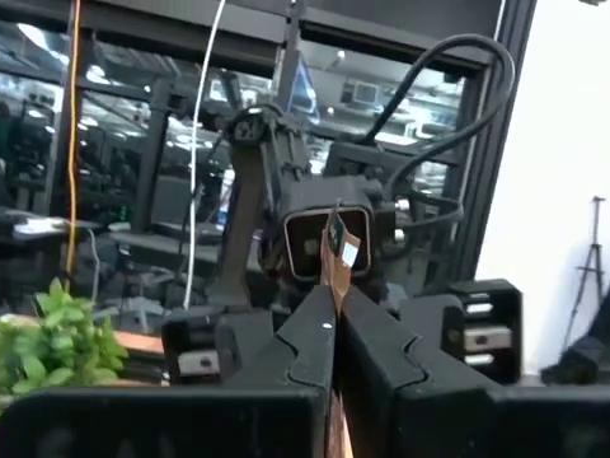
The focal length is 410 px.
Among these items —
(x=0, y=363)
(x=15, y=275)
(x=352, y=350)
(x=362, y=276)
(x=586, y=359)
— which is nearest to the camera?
(x=352, y=350)

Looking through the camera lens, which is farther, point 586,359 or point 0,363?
point 586,359

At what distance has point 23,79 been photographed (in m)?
2.863

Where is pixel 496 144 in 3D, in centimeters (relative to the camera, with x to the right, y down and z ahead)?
(28.7, -12.7, 62.2)

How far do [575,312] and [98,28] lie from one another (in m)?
3.822

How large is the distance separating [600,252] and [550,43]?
1.417m

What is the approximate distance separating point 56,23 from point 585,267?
400.4 cm

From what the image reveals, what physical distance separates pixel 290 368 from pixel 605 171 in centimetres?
336.3

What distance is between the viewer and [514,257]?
287.9cm

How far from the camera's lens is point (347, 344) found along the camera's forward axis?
9.0cm

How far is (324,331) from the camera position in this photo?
7.7 cm

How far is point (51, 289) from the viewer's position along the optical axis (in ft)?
1.366

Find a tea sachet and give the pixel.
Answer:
[334, 260]

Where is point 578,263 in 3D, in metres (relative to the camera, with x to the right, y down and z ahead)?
(1.857, 0.238, 2.803)

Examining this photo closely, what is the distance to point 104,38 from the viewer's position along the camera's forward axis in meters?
2.892

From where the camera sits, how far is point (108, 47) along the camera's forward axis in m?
2.927

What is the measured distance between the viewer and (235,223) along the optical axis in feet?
1.871

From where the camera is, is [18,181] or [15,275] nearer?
[15,275]
